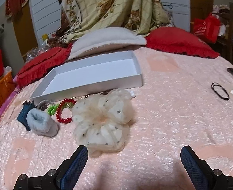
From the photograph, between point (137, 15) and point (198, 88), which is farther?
point (137, 15)

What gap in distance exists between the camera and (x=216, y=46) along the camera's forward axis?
0.79 meters

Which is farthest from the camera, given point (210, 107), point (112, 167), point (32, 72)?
point (32, 72)

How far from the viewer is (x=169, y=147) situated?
0.492 feet

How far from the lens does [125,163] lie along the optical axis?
0.15 metres

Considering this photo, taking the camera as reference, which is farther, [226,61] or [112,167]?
[226,61]

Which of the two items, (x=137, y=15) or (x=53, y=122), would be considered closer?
(x=53, y=122)

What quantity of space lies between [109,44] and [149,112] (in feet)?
1.37

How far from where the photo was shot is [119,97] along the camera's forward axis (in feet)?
0.64

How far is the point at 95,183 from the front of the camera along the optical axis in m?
0.13

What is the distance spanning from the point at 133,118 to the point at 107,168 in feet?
0.32

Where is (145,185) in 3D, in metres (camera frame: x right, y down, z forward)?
(0.034, 0.111, 0.115)

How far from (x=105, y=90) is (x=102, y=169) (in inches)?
7.27

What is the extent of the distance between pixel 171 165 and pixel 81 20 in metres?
1.24

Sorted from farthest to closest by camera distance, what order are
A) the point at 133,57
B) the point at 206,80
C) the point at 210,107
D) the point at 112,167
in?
the point at 133,57 → the point at 206,80 → the point at 210,107 → the point at 112,167

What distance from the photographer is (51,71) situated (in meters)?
0.44

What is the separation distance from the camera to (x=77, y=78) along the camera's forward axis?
388 millimetres

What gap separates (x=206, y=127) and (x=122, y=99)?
0.512 ft

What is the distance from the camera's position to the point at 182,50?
1.466ft

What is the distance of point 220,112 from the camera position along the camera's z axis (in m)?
0.18

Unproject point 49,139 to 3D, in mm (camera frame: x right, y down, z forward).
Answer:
(-138, 83, 203)

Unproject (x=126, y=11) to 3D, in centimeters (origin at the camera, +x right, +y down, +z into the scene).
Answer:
(6.1, -73.5, 86.1)

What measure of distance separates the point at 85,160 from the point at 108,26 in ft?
3.23
